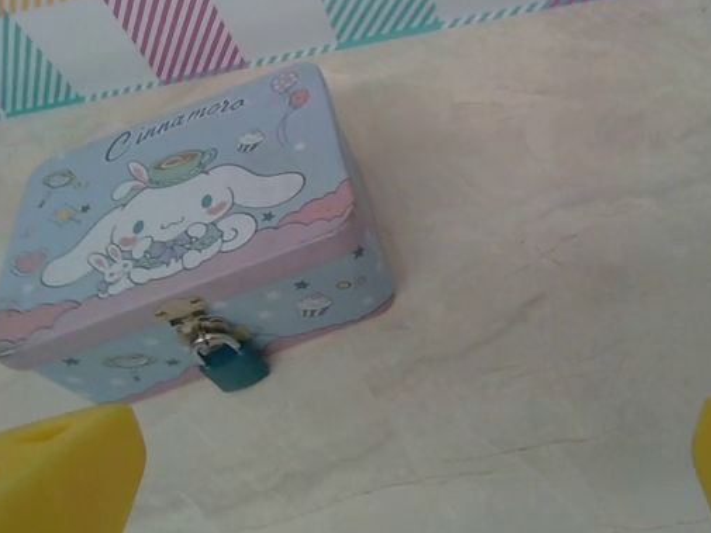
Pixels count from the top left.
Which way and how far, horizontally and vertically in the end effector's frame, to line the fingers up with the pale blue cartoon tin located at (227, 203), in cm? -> You'd move 8.5 centimeters to the left and 3.1 centimeters down.
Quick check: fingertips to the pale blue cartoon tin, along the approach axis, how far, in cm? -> Looks like 16.3 centimeters.
